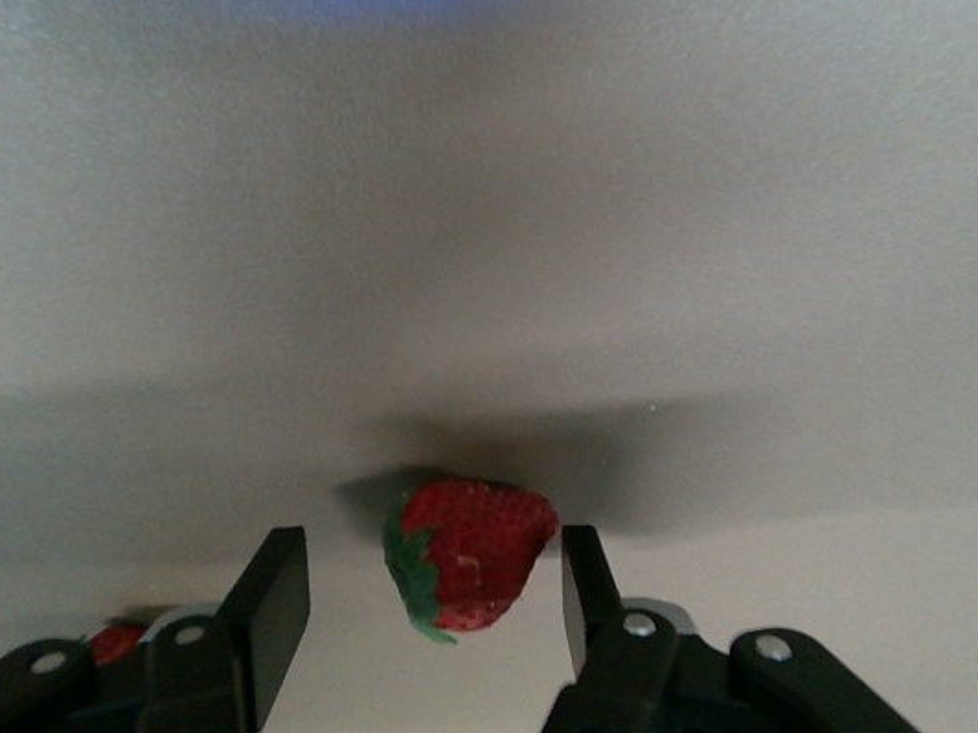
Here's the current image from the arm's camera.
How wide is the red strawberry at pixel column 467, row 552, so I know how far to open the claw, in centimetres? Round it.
The red strawberry at pixel column 467, row 552: about 3 cm.

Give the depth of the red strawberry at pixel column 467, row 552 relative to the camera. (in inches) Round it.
6 in or so.

